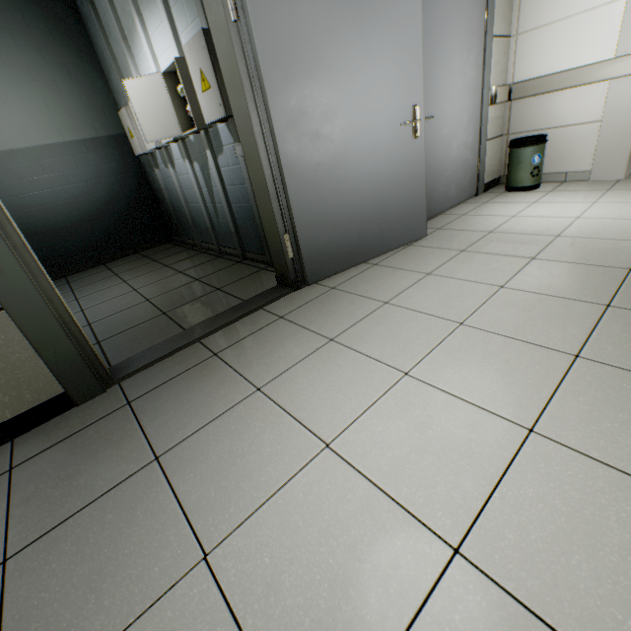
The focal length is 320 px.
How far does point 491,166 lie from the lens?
412cm

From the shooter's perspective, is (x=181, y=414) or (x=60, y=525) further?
(x=181, y=414)

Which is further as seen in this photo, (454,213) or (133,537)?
(454,213)

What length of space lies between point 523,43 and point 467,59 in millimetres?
1033

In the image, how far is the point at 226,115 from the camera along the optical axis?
233 cm

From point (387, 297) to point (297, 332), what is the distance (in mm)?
665

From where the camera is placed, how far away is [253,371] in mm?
1680

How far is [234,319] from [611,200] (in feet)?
11.7

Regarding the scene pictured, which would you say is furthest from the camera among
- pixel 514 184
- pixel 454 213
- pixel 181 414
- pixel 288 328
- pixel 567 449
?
pixel 514 184

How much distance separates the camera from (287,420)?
1331mm

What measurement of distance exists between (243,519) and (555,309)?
1.76 m

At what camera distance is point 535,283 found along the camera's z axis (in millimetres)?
1910

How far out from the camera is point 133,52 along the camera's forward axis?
3346 millimetres

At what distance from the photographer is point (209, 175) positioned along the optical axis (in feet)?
10.8

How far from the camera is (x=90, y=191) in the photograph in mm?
4453

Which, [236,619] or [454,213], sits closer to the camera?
[236,619]

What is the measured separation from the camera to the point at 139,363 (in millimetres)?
1925

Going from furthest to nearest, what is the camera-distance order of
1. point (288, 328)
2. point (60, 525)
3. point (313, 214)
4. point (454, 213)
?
point (454, 213) > point (313, 214) > point (288, 328) > point (60, 525)

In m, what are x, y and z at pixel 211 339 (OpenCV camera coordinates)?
(-0.68, 0.16, 2.07)

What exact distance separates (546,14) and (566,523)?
15.9 ft

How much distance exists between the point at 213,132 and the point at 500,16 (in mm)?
3349

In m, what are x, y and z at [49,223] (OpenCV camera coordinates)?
(-3.59, -1.25, 4.26)

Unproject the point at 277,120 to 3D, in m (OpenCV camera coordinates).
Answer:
(-0.23, -1.20, 1.94)
